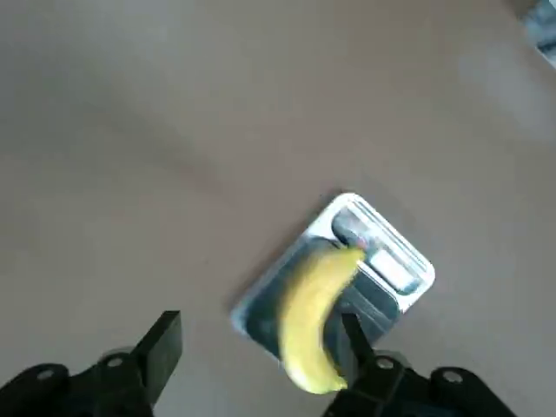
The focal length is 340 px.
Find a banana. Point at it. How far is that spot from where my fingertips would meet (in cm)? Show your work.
Where the fingertips would meet: at (261, 322), depth ≈ 15.6 cm
Banana: at (328, 269), depth ≈ 35.9 cm
Ahead = object depth - fingertip depth = 35.9 - 15.6 = 20.3 cm
Right of the fingertips ≈ 6.1 cm
Down from the fingertips ≈ 0.9 cm
Total distance = √(ahead² + right² + down²) = √(20.3² + 6.1² + 0.9²) = 21.2 cm
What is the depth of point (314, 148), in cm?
38.8
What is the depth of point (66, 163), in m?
0.38
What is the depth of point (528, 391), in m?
0.45
